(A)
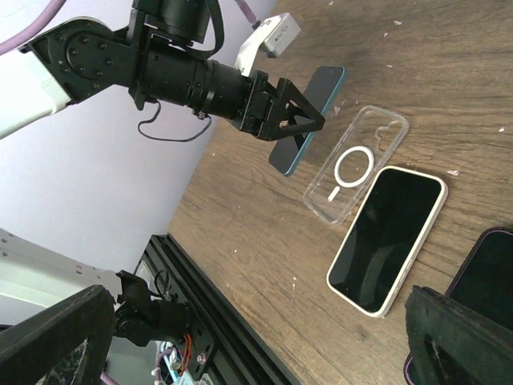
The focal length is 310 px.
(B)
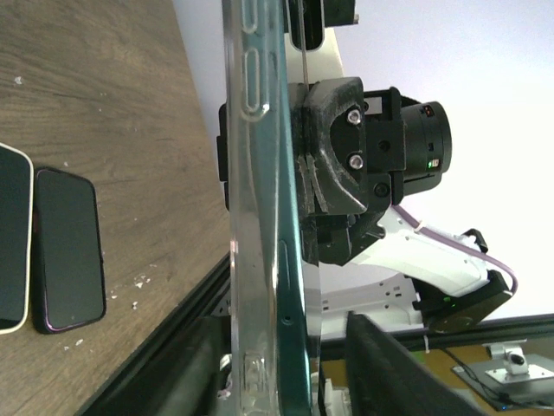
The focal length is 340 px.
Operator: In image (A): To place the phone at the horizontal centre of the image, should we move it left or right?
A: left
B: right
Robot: A
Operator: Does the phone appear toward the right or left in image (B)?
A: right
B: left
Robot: B
